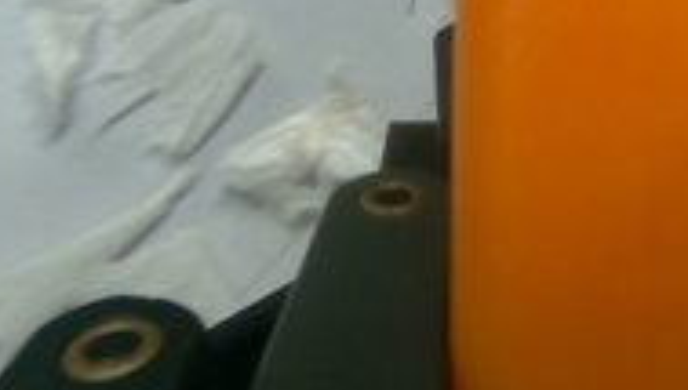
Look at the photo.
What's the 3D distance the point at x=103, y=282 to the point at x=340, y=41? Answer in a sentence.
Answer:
The Euclidean distance from the point at x=103, y=282 to the point at x=340, y=41 measures 83 millimeters.
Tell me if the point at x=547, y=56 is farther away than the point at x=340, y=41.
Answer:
no
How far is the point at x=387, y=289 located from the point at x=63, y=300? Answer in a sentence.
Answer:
A string stretched from the point at x=387, y=289 to the point at x=63, y=300 would measure 133 millimeters.
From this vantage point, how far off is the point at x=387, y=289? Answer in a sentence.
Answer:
From the viewpoint of this photo, the point at x=387, y=289 is 73 millimeters away.
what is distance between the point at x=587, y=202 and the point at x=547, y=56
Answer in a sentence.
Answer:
As the crow flies, the point at x=587, y=202 to the point at x=547, y=56 is 12 millimeters.
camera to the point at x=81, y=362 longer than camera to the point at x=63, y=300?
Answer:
no
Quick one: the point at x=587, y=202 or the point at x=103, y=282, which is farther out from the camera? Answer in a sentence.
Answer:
Between the point at x=587, y=202 and the point at x=103, y=282, the one that lies farther from the camera is the point at x=103, y=282.
